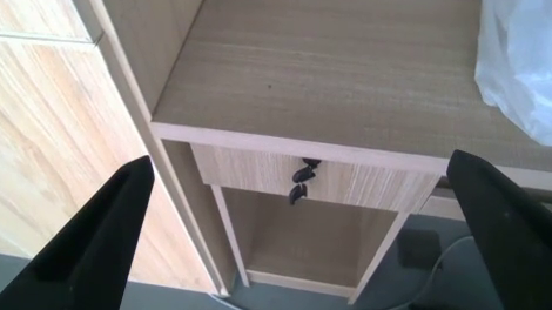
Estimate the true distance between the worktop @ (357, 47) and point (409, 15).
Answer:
9.6 centimeters
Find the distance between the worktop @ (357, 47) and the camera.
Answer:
48.2 centimeters
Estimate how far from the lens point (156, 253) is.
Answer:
74.7 centimeters
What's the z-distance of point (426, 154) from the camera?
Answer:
38.8 centimeters
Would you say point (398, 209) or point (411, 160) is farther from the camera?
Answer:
point (398, 209)
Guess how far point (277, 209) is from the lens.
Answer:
102.3 centimeters
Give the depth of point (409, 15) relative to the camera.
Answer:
51.8 centimeters
